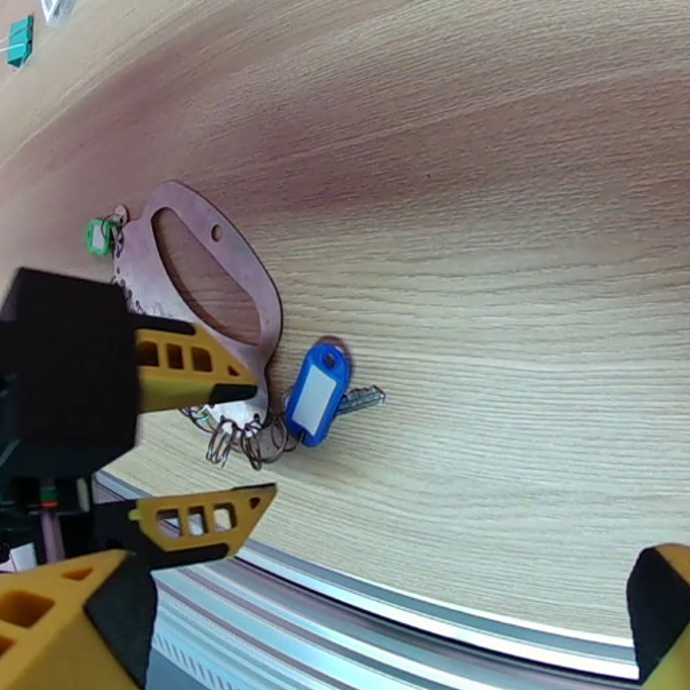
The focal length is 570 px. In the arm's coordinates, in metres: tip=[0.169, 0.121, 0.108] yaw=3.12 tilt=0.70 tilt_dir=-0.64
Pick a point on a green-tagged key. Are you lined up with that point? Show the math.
Green-tagged key: at (103, 236)
Where the gripper would land if lowered straight down: (565, 441)
Offset right in the image ≈ -0.279 m
Offset up in the image ≈ 0.076 m
Image right, in the arm's axes = (cos(yaw), sin(yaw)) = (cos(3.12), sin(3.12)) = (-1.000, 0.022)
Image up, in the arm's axes = (-sin(yaw), cos(yaw)) = (-0.022, -1.000)
Move = offset right · image right + offset up · image up = -0.279 · (-1.000, 0.022) + 0.076 · (-0.022, -1.000) = (0.277, -0.082) m
New position = tip + move = (0.169, 0.121) + (0.277, -0.082) = (0.446, 0.039) m
Distance to move = √(0.277² + (-0.082)²) = 0.289 m
Lined up (within 0.02 m)? 0.289 ≥ 0.02, so no
